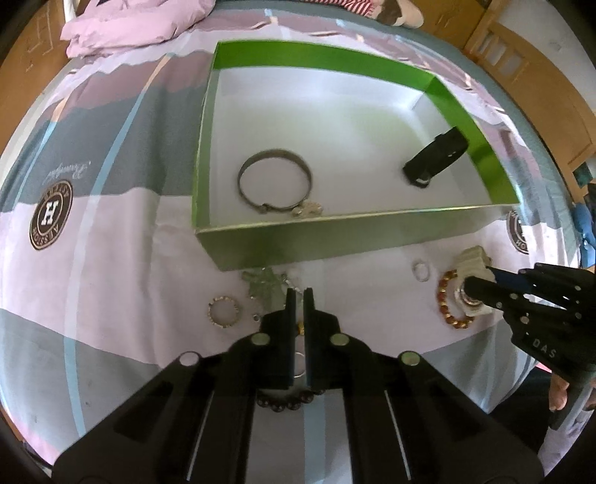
Q: How far does the surface at (185,177) sit from the surface at (164,359), in cm?
A: 14.2
Q: Is the surface at (127,216) less than 7 cm out from the lens? Yes or no?
A: No
Q: Estimate the depth separation of the surface at (185,177) relative to the surface at (130,209). (Unit: cm)
A: 2.3
Q: Which of these is closer to the viewer: the surface at (142,72) or the surface at (482,258)?
A: surface at (482,258)
Q: Please report the distance between the lens and the surface at (164,359). (Unit: cm)
A: 11.9
Q: Is the surface at (136,307) in excess of 8 cm from the lens? Yes or no?
A: Yes
Q: What's the length of the vector from the surface at (482,258) to the surface at (136,307), in cm?
A: 28.1
